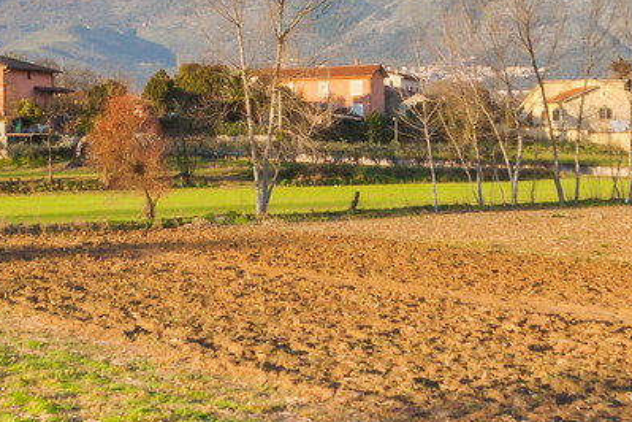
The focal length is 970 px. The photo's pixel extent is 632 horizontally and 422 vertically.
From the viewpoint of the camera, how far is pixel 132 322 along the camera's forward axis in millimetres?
16867

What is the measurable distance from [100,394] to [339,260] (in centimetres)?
1522

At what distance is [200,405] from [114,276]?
12.3 meters

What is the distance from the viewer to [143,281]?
22223 millimetres

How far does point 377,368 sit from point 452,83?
4308 cm

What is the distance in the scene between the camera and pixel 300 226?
37593 mm

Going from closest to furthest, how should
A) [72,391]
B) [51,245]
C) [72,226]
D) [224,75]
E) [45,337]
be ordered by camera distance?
1. [72,391]
2. [45,337]
3. [51,245]
4. [72,226]
5. [224,75]

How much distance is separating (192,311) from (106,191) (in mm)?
38074

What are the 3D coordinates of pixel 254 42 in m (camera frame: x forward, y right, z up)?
(40.74, -2.63, 7.17)

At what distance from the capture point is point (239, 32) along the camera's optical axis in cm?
4009

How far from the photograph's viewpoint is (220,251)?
94.9ft

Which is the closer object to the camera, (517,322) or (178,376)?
(178,376)

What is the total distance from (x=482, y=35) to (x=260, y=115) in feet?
38.5

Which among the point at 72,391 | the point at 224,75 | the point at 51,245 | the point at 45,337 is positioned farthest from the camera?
the point at 224,75

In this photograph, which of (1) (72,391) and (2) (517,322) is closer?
(1) (72,391)

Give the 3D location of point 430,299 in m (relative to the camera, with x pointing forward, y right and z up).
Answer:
(19.87, 2.28, -1.76)

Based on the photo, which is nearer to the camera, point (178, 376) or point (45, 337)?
point (178, 376)

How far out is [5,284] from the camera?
2141 centimetres

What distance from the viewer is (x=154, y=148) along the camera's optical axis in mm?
39700

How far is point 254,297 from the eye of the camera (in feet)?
65.2

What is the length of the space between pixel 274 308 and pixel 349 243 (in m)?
12.8

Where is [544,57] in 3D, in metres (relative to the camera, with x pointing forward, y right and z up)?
(50.04, 11.59, 7.83)

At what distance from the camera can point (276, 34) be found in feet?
133
